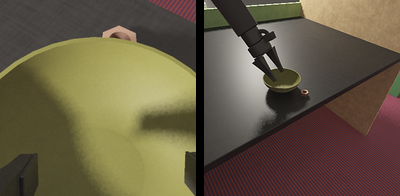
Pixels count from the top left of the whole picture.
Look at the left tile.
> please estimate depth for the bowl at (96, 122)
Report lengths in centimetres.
18.5 cm, roughly.
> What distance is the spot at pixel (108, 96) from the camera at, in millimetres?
Looks like 187 mm.
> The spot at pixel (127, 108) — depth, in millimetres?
The depth is 186 mm.
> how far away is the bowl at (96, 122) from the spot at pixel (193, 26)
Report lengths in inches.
Close to 5.0 in.
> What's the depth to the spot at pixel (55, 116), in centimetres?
That's 18.1 cm.
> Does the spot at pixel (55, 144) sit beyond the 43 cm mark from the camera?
Nope.
